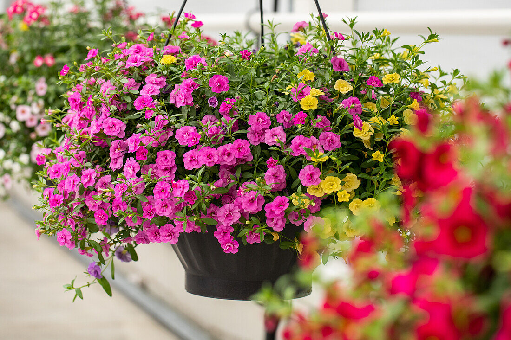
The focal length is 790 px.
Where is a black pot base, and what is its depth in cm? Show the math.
Location: (227, 288)
Edge pixels: (184, 285), (310, 293)
Size in pixels = sqrt((310 - 184)**2 + (293 - 285)**2) = 126 px
Real size ~ 18.7 cm
Depth = focal length * real size / size in pixels = 790 * 18.7 / 126 = 117.2 cm
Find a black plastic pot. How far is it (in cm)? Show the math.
Location: (231, 266)
Edge pixels: (181, 263), (310, 288)
Size in pixels = sqrt((310 - 181)**2 + (288 - 263)**2) = 131 px
Real size ~ 19.3 cm
Depth = focal length * real size / size in pixels = 790 * 19.3 / 131 = 116.4 cm
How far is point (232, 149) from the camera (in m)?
1.086
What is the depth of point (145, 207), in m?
1.104
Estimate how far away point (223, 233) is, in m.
1.096
